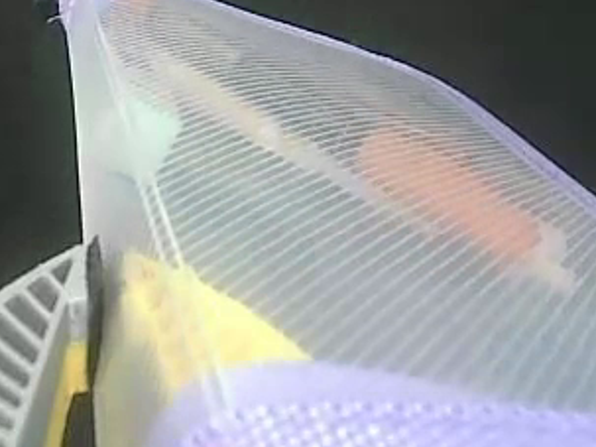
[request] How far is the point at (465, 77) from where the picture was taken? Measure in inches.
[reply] Depth: 11.8 in.
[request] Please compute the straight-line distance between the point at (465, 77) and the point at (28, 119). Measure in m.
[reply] They're about 0.143 m apart.
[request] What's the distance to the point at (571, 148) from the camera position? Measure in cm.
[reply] Close to 31.3 cm.
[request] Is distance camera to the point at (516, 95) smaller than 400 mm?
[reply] yes
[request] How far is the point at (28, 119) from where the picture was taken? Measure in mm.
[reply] The camera is 258 mm from the point at (28, 119).
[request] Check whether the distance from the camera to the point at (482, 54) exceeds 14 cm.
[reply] yes
